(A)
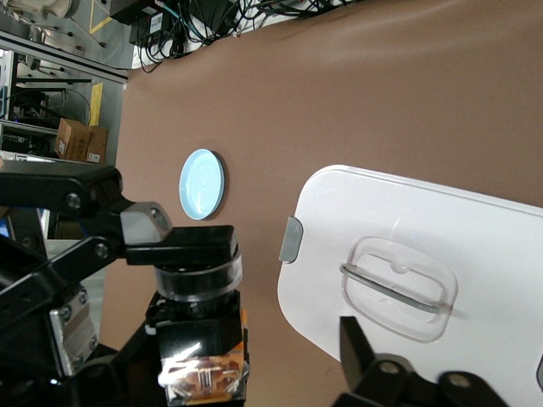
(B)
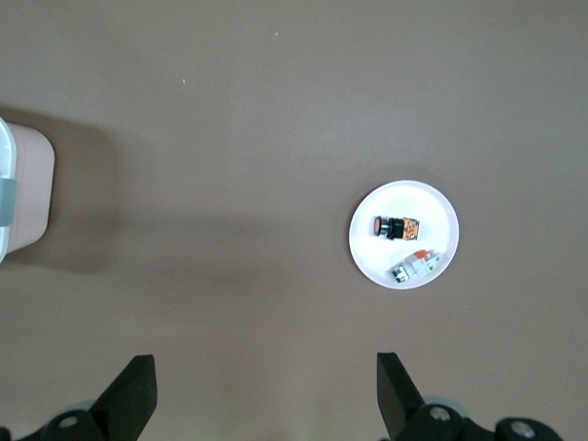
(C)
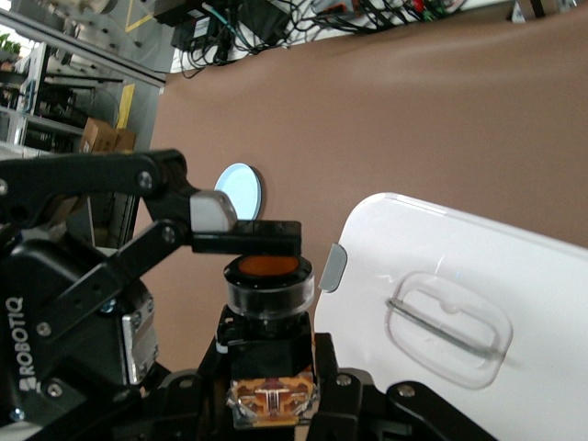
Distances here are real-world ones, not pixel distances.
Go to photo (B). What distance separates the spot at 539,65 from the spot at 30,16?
32.4in
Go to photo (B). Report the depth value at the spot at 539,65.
24.0in
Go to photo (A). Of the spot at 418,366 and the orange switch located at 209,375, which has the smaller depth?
the orange switch located at 209,375
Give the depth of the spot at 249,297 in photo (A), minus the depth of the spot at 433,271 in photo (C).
14.2in
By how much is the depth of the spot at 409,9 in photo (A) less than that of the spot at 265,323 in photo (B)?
5.3in
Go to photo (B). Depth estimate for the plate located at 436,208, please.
24.8in
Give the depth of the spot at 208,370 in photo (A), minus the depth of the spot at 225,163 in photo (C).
-32.4in
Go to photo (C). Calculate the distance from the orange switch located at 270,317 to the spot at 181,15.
51.1in
